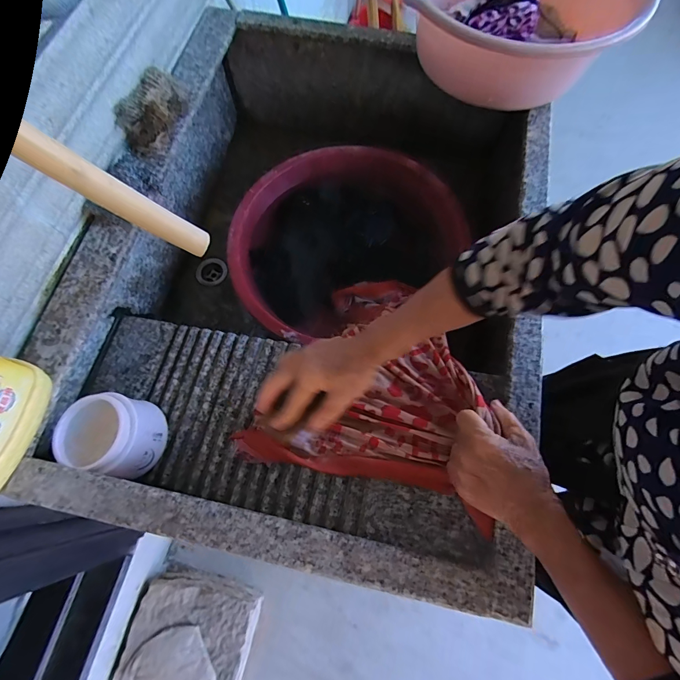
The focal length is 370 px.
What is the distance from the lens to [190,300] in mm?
684

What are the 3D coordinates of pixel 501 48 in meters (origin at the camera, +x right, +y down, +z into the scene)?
(0.187, -0.337, 0.427)

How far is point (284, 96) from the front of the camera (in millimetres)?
744

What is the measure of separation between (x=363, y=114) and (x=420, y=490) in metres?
0.695

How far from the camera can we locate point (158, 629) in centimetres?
86.0

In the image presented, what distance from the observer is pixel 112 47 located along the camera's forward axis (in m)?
0.454

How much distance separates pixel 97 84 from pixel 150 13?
0.154 metres

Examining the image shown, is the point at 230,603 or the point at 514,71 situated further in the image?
the point at 230,603

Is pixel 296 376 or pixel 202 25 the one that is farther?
pixel 202 25

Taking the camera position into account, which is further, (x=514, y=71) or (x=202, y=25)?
(x=202, y=25)

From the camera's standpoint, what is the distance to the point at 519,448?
1.162 ft

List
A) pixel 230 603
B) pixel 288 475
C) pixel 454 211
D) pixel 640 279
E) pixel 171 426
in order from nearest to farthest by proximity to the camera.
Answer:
pixel 640 279, pixel 288 475, pixel 171 426, pixel 454 211, pixel 230 603

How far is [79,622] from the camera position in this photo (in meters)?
0.766

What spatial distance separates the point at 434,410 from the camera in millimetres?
432

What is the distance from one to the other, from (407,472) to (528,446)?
0.128m

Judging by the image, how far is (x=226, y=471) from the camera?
0.454 metres

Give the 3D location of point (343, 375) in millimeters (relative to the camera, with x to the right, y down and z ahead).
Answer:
(3, 35, 373)

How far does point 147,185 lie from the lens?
1.632 ft

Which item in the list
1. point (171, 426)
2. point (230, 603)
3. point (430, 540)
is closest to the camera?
point (430, 540)

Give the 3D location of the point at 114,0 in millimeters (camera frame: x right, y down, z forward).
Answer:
(-274, -413, 450)

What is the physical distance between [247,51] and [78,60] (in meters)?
0.348

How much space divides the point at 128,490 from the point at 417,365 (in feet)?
1.146

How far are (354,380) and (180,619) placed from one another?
2.914 ft
